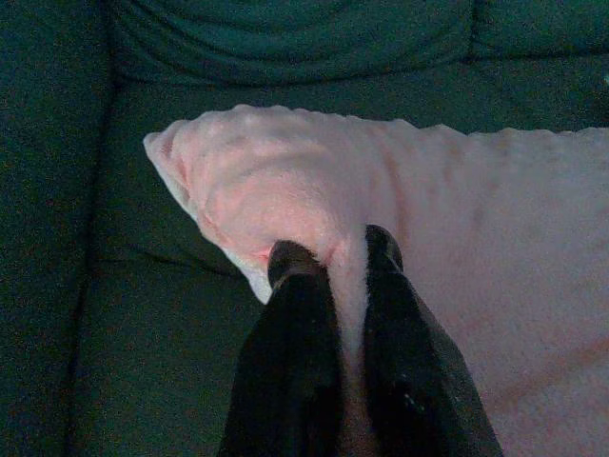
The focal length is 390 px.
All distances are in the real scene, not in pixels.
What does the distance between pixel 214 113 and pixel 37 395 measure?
197mm

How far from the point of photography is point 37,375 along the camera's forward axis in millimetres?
229

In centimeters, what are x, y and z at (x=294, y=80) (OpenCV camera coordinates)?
(-1.6, -17.8, 46.9)

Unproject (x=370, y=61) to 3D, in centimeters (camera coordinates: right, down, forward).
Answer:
(8.0, -21.2, 49.2)

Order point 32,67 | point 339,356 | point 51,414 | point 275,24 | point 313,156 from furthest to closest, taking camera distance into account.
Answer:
point 275,24
point 32,67
point 51,414
point 313,156
point 339,356

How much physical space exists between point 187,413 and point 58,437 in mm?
75

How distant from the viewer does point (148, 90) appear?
1.456 ft

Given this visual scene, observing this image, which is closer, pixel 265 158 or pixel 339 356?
pixel 339 356

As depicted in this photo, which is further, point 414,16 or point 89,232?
point 414,16

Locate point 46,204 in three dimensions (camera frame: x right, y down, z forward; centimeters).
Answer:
(-18.5, -1.6, 27.1)

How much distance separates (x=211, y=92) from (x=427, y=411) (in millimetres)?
454

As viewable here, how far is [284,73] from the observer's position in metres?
0.460

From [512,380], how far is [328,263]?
0.176 feet

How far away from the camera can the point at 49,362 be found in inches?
9.44

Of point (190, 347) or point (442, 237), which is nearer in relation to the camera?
point (442, 237)

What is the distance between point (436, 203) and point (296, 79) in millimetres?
376

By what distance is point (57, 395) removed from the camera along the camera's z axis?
0.792 ft

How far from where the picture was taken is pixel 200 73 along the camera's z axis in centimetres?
44.7

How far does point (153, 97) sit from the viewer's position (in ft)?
1.440

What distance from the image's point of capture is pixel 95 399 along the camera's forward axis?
0.265 meters

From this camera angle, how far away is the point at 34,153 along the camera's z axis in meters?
0.273

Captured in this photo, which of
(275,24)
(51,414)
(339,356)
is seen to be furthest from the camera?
(275,24)
